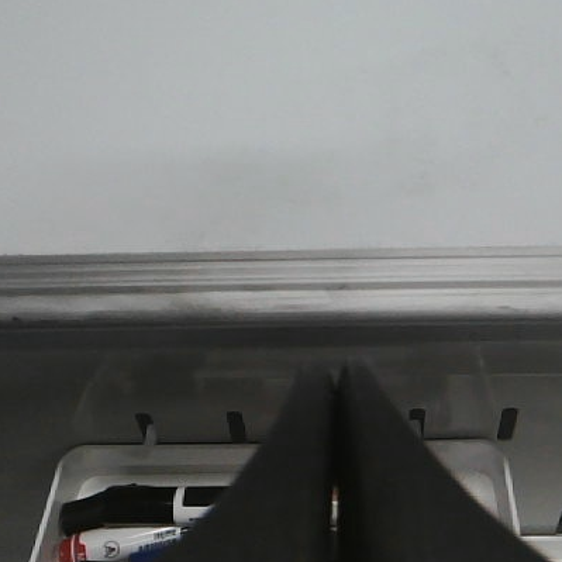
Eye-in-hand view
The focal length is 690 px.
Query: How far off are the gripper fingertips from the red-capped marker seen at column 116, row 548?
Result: 220 millimetres.
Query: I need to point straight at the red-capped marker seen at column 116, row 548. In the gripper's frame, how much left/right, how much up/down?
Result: Left 92 millimetres / down 155 millimetres.
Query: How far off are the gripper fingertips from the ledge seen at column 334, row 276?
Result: 76 millimetres.
